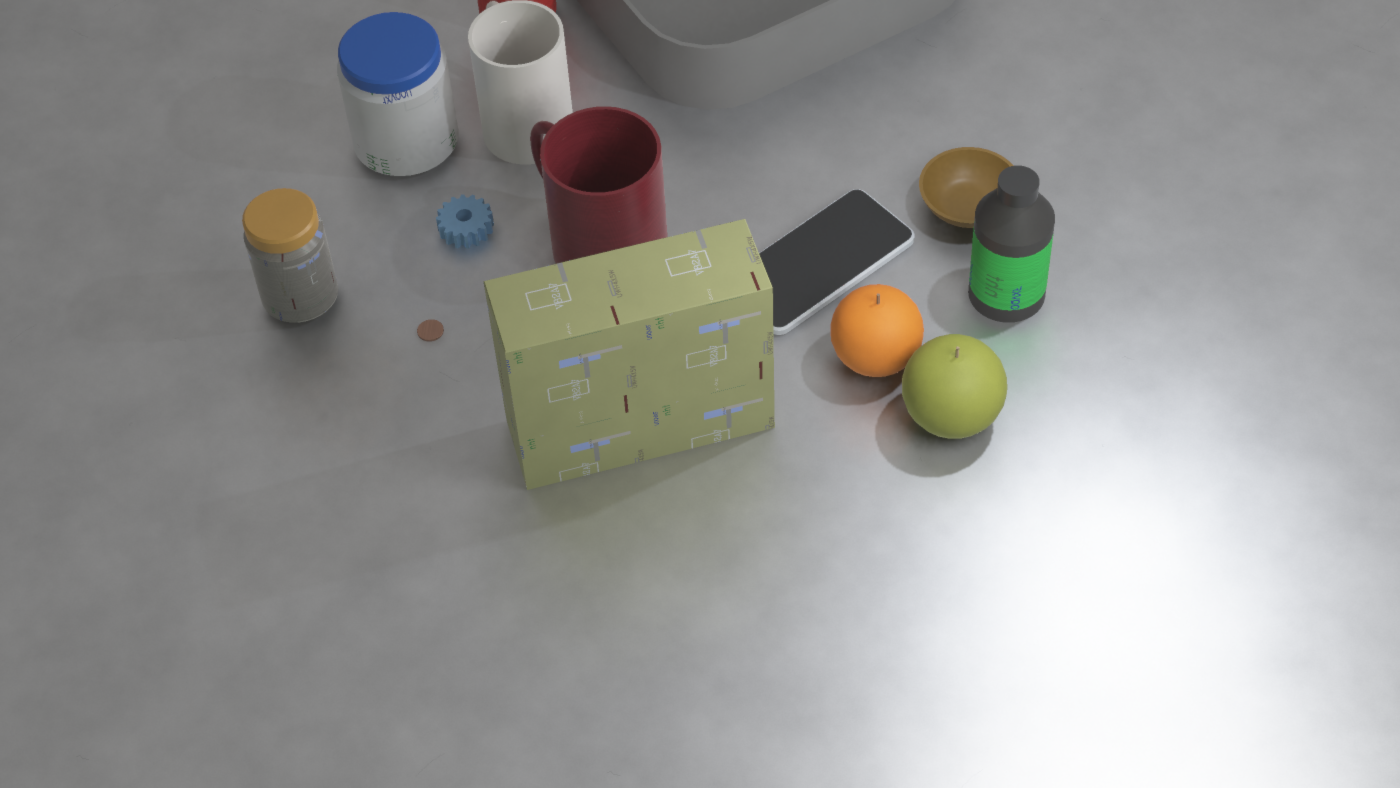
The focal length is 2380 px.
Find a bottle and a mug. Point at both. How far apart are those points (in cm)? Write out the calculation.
Bottle: at (1011, 248), depth ≈ 174.0 cm
Mug: at (521, 85), depth ≈ 185.2 cm
Difference across the image ≈ 39.1 cm
Depth difference = 185.2 - 174.0 = 11.2 cm
Total distance = sqrt(difference across the image^2 + depth difference^2) = sqrt(39.1^2 + 11.2^2) = 40.7 cm
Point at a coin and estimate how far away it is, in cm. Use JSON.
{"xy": [430, 330], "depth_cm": 182.0}
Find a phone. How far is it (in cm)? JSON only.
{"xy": [830, 255], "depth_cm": 184.4}
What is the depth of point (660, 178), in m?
1.787
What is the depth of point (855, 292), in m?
1.757
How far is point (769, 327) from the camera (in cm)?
165.9
